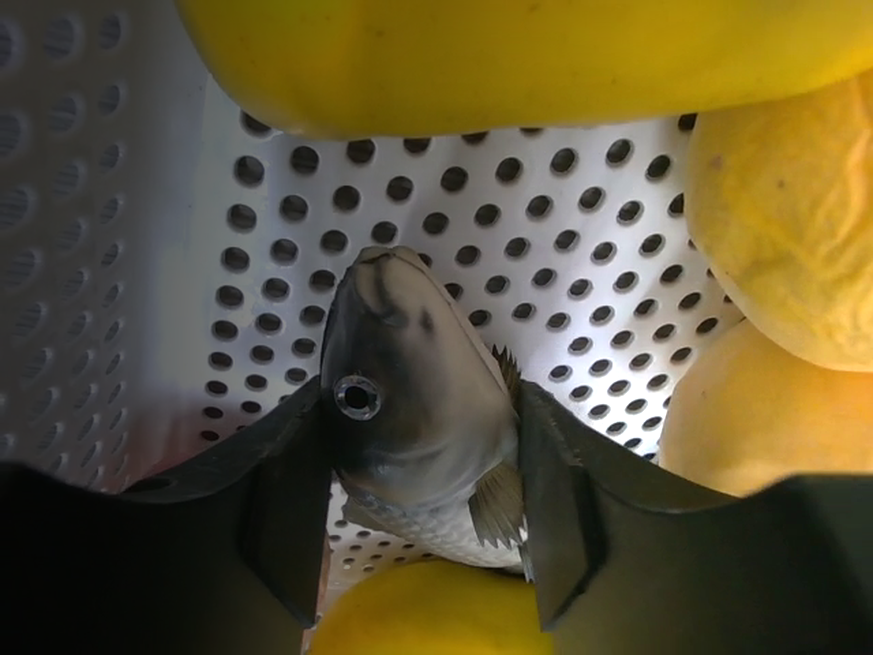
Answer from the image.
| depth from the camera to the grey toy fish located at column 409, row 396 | 11.4 cm |
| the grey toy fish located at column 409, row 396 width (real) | 4.5 cm |
